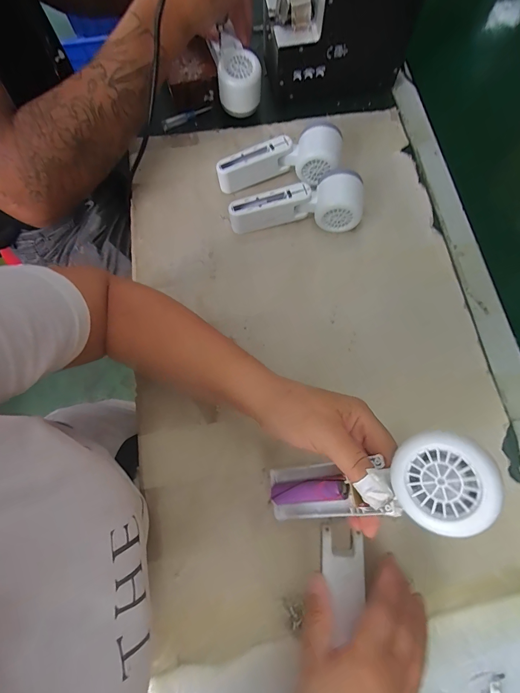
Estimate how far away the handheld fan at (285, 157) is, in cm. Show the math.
Opposite edges: (219, 185), (342, 146)
True size parallel to the image plane ≈ 17.0 cm
Size in pixels = sqrt((342 - 219)^2 + (185 - 146)^2) = 129 px
Focal length ≈ 330 px
Distance from the camera = focal length * true size / size in pixels = 330 * 17.0 / 129 = 43.5 cm
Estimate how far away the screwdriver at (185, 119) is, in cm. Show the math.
Opposite edges: (162, 127), (211, 106)
True size parallel to the image plane ≈ 7.9 cm
Size in pixels = sqrt((211 - 162)^2 + (127 - 106)^2) = 53 px
Distance from the camera = focal length * true size / size in pixels = 330 * 7.9 / 53 = 49.2 cm
